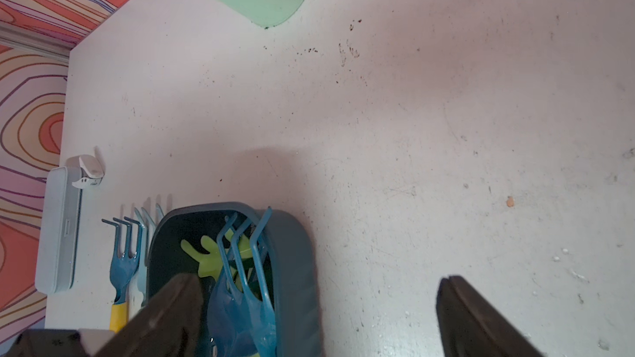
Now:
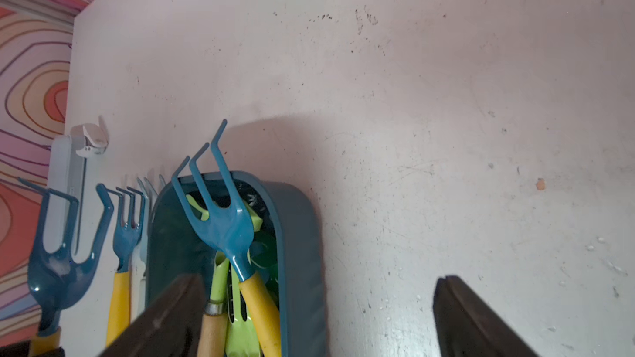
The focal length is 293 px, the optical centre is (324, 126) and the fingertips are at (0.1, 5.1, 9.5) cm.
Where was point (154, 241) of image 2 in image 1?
[153, 271]
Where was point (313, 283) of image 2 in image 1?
[308, 307]
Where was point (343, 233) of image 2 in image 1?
[335, 254]
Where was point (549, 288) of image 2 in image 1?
[523, 298]
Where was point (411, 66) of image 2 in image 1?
[390, 95]
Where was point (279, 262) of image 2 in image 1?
[275, 285]
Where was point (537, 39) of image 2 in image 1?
[499, 69]
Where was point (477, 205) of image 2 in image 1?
[455, 222]
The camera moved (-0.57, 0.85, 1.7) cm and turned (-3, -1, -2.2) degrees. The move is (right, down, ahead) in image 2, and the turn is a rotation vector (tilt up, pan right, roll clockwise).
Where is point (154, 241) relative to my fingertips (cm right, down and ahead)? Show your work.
Same point in image 1: (153, 271)
Lens distortion: small
Corrected for the turn = (153, 271) rotated by (3, 1, 2.2) degrees = (159, 245)
Parallax in x = 159 - 154 = 5 px, too small to triangulate
Depth: about 27.7 cm
Right of the camera: about -16.0 cm
Down from the camera: about 10.2 cm
Offset = (right, down, depth) - fingertips = (-16.0, 10.2, 27.7) - (0.1, 5.1, 9.5) = (-16.1, 5.1, 18.2) cm
Between the fingers? no
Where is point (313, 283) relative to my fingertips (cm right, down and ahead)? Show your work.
Same point in image 1: (308, 307)
Lens distortion: small
Corrected for the turn = (308, 307) rotated by (3, 1, 2.2) degrees = (307, 286)
Parallax in x = 307 - 313 = -6 px, too small to triangulate
Depth: about 22.2 cm
Right of the camera: about -0.8 cm
Down from the camera: about 11.1 cm
Offset = (right, down, depth) - fingertips = (-0.8, 11.1, 22.2) - (0.1, 5.1, 9.5) = (-0.9, 6.0, 12.7) cm
Between the fingers? no
